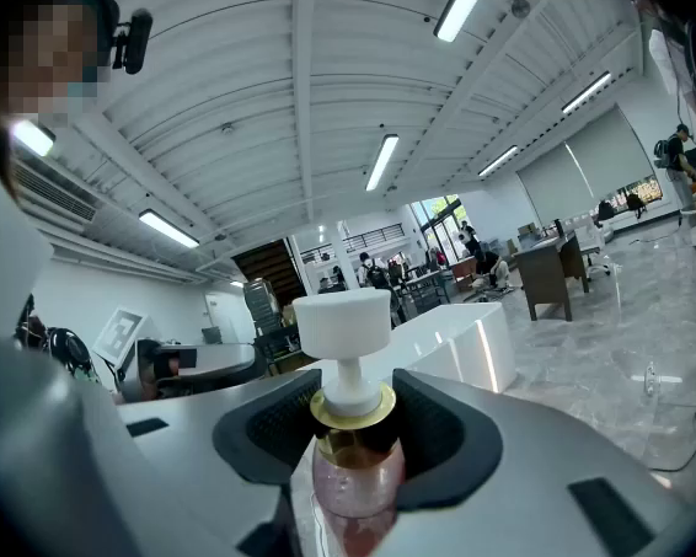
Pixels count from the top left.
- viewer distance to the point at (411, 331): 5.0 feet.
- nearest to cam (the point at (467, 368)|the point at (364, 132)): The point at (467, 368).
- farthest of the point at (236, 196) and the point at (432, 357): The point at (236, 196).
